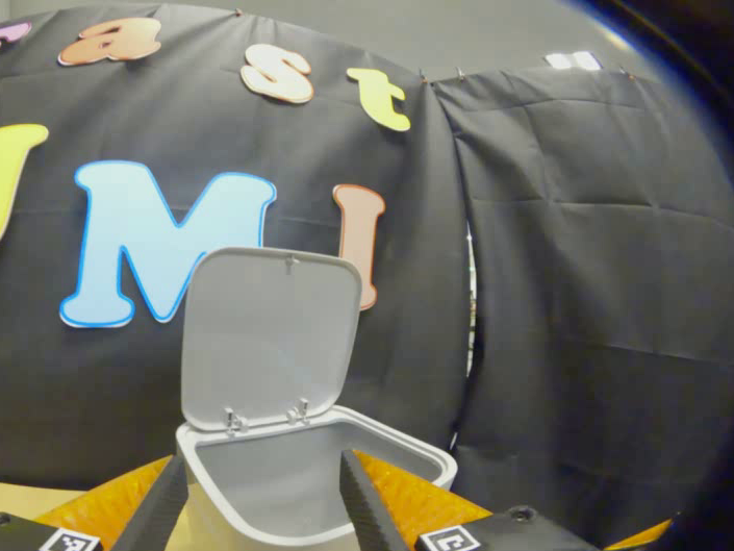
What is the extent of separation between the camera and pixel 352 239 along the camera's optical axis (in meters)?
0.766

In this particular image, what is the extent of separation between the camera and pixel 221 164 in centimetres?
58.1

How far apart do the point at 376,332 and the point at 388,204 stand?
38.2 cm

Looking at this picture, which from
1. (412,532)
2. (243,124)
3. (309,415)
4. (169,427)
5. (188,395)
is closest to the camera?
(412,532)

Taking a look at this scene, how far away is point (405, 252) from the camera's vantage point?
2.895 feet

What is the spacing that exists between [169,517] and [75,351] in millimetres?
477

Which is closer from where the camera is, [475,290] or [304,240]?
[304,240]

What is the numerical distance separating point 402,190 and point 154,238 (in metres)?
0.685

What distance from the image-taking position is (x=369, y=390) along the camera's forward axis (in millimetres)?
759

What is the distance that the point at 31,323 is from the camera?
12.26 inches

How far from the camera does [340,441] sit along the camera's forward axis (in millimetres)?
354

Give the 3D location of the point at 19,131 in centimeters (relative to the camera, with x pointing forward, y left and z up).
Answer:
(29.1, 55.7, 34.2)

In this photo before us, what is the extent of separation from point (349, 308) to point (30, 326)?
1.618 ft

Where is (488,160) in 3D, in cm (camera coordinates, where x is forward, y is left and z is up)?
(95.9, -41.1, 40.9)

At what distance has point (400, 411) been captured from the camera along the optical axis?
2.529ft

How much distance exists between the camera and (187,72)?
20.85 inches

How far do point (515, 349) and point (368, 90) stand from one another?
892 mm

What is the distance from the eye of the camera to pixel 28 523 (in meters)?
0.026

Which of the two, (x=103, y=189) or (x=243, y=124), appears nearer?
(x=103, y=189)

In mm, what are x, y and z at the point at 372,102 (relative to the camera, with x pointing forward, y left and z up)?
(875, -61, 577)

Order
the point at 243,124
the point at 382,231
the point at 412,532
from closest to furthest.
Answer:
the point at 412,532 < the point at 243,124 < the point at 382,231

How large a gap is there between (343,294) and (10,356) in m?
0.531

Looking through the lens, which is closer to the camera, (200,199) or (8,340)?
(8,340)
